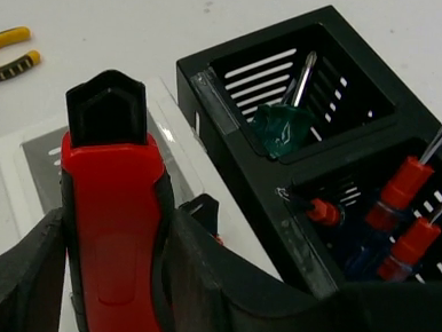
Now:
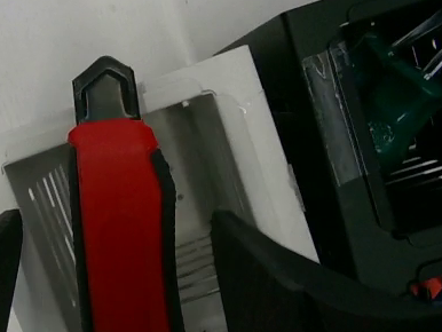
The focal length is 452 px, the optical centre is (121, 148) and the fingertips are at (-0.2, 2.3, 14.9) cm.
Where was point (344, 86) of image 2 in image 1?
[216, 86]
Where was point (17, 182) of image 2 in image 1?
[29, 154]
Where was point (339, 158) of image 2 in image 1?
[221, 120]
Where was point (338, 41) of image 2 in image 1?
[208, 67]
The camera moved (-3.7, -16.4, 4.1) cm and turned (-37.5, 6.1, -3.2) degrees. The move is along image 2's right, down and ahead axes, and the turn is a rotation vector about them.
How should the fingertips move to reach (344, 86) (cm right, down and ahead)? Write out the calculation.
In image 1: (216, 86)
Lens distortion: small
With the camera's turn undone = (216, 86) rotated by (37.5, -6.1, 3.2) degrees = (207, -295)
Parallax in y = -295 − 86 = -381 px
Pixels from centre = -295 − 148 = -443 px
Depth = (focal length × move down − pixels from centre × move ahead) ÷ parallax = (452 × (-16.4) − (-443) × 4.1) ÷ (-381) = (-7412.8 − (-1816.3)) ÷ (-381) = -5596.5 ÷ (-381) = 14.7 cm
Right of the camera = (x − centre x) × depth ÷ focal length = (344 − 121) × 14.7 ÷ 452 = 7.3 cm
Down from the camera = (y − centre y) × depth ÷ focal length = (86 − 148) × 14.7 ÷ 452 = -2.0 cm
From the fingertips = (right, down, depth) − fingertips = (7.3, -2.0, 14.7) − (-0.2, 2.3, 14.9) = (7.5, -4.3, -0.2) cm
Would closing now pinch that exact spot? no
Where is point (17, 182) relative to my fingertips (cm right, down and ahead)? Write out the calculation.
In image 1: (29, 154)
Lens distortion: small
With the camera's turn undone = (29, 154) rotated by (37.5, -6.1, 3.2) degrees = (-45, -205)
Parallax in y = -205 − 182 = -387 px
Pixels from centre = -205 − 148 = -353 px
Depth = (focal length × move down − pixels from centre × move ahead) ÷ parallax = (452 × (-16.4) − (-353) × 4.1) ÷ (-387) = (-7412.8 − (-1447.3)) ÷ (-387) = -5965.5 ÷ (-387) = 15.4 cm
Right of the camera = (x − centre x) × depth ÷ focal length = (17 − 121) × 15.4 ÷ 452 = -3.5 cm
Down from the camera = (y − centre y) × depth ÷ focal length = (182 − 148) × 15.4 ÷ 452 = 1.2 cm
From the fingertips = (right, down, depth) − fingertips = (-3.5, 1.2, 15.4) − (-0.2, 2.3, 14.9) = (-3.3, -1.1, 0.5) cm
Would closing now pinch that exact spot? maybe
